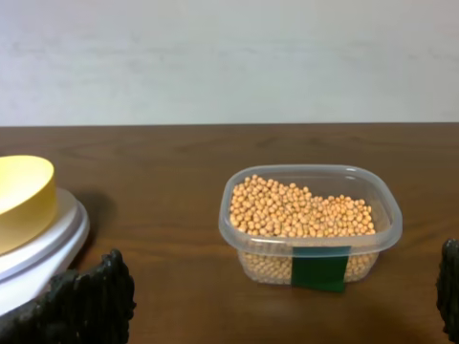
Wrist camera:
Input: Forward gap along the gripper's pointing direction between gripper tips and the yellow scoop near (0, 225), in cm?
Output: 13.5 cm
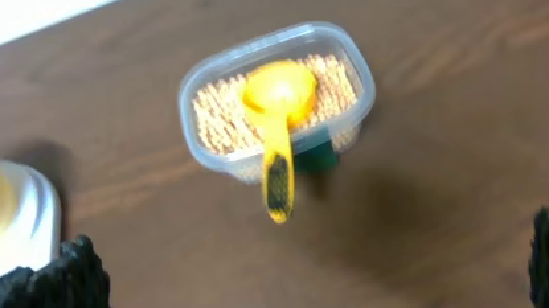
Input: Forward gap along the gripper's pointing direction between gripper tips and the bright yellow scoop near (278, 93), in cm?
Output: 27.9 cm
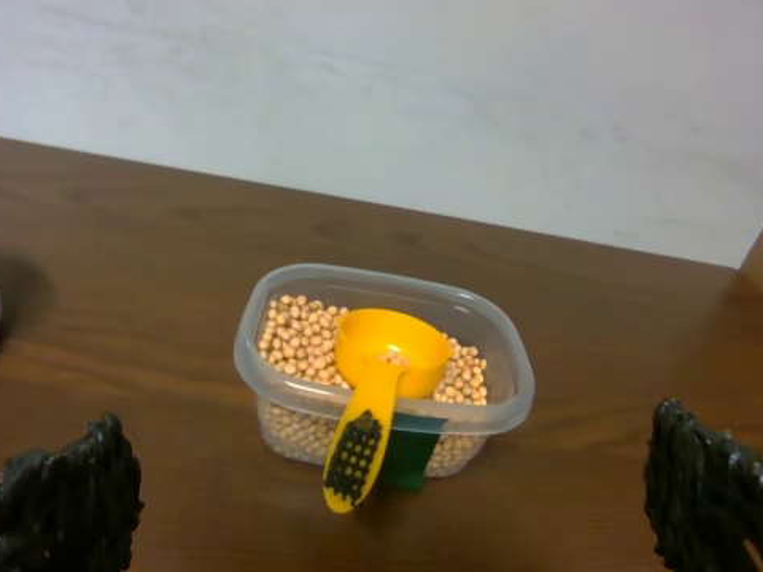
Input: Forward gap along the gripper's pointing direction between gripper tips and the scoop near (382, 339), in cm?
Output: 19.6 cm
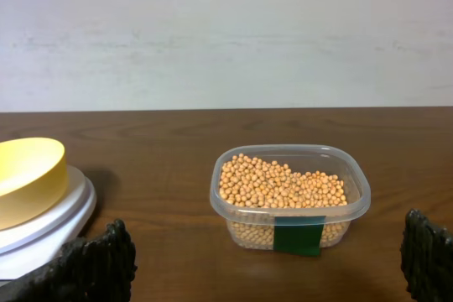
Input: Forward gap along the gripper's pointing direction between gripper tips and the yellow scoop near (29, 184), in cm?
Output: 14.2 cm
